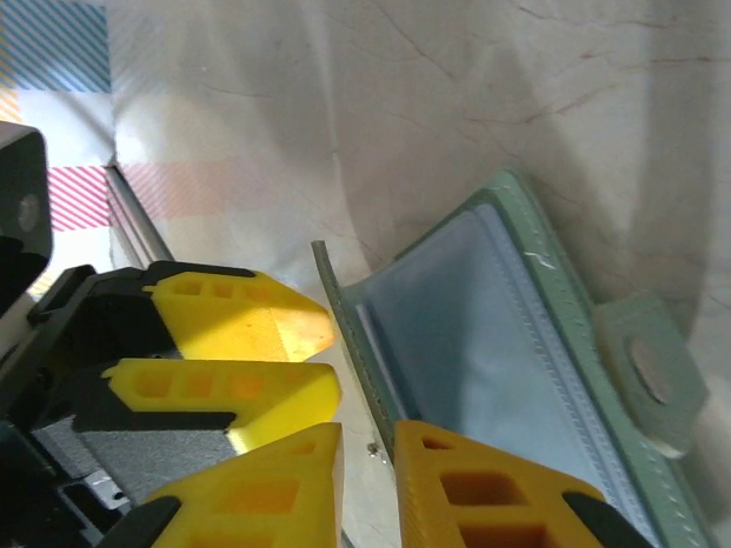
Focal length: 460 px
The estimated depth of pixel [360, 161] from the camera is 0.170 meters.
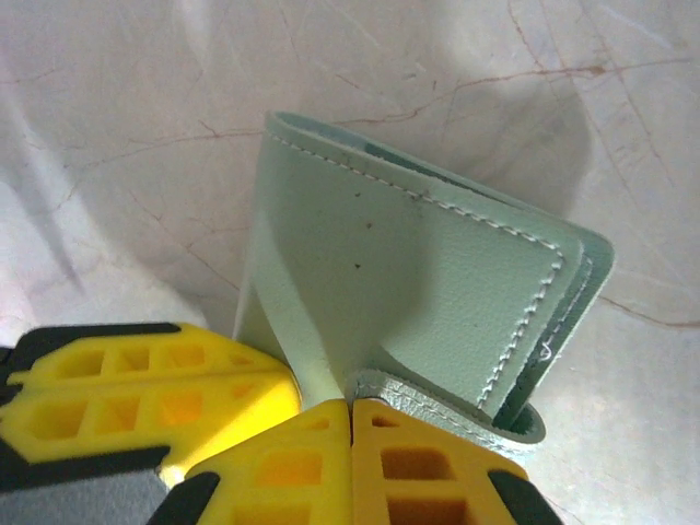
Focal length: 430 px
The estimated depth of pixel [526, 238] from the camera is 0.073 meters.
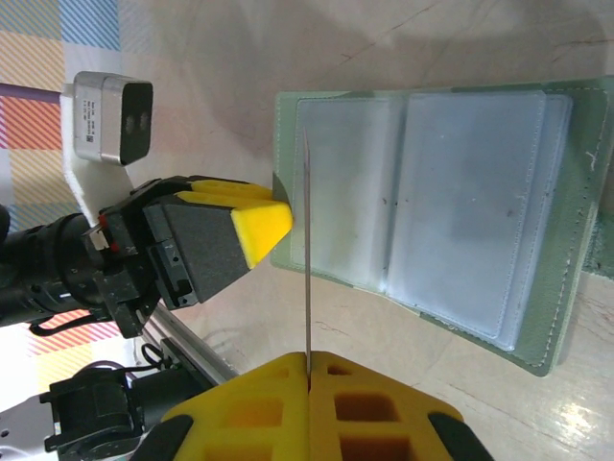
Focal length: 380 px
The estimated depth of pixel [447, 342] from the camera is 0.176 meters.
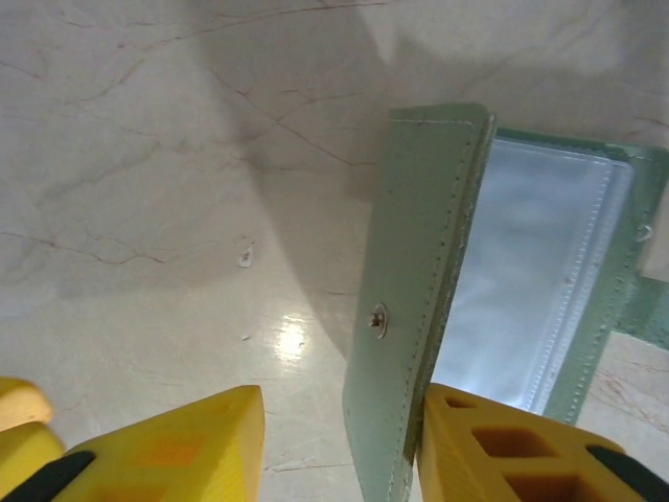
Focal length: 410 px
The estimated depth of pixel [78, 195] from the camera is 0.169 meters.
